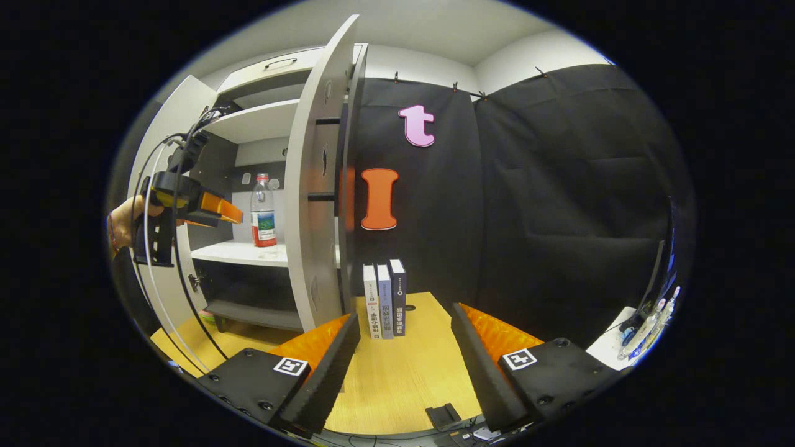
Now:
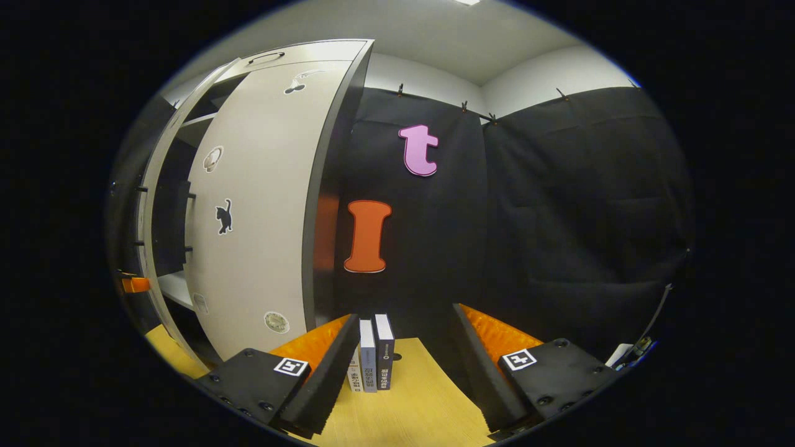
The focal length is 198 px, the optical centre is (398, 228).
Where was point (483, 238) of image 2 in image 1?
[481, 198]
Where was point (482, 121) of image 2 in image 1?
[473, 98]
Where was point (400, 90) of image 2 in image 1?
[396, 78]
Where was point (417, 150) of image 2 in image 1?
[415, 126]
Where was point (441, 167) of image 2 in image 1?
[438, 138]
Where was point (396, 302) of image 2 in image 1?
[409, 259]
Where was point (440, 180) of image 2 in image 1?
[438, 149]
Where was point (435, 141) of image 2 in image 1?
[430, 118]
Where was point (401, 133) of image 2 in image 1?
[400, 113]
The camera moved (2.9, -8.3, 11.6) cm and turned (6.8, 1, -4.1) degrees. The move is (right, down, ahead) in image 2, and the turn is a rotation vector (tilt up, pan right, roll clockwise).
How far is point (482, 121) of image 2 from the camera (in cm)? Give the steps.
In image 1: (473, 98)
Lens distortion: too large to triangulate
Depth by eye ~ 93.4 cm
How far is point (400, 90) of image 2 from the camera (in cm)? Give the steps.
In image 1: (396, 78)
Lens distortion: too large to triangulate
Depth by eye ~ 81.3 cm
